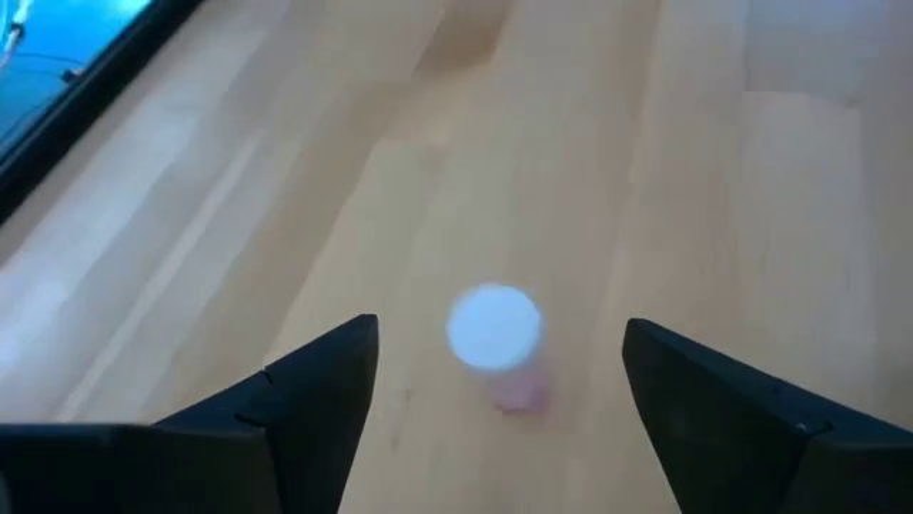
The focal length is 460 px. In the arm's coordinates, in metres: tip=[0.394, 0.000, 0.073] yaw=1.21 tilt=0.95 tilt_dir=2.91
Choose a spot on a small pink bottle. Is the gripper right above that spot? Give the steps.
Small pink bottle: pixel (495, 316)
Where the gripper would land: (511, 370)
Error right in the picture ~ -0.004 m
Error up in the picture ~ 0.016 m
Picture right, in the arm's axes = (cos(yaw), sin(yaw)) = (cos(1.21), sin(1.21)) = (0.353, 0.936)
Picture up, in the arm's axes = (-sin(yaw), cos(yaw)) = (-0.936, 0.353)
Move = error right * picture right + error up * picture up = -0.004 * (0.353, 0.936) + 0.016 * (-0.936, 0.353) = (-0.016, 0.002) m
Goal = tip + move = (0.394, 0.000) + (-0.016, 0.002) = (0.378, 0.002) m
Distance to move = sqrt((-0.016)**2 + 0.002**2) = 0.016 m
Lined up (within 0.02 m)? 0.016 < 0.02, so yes
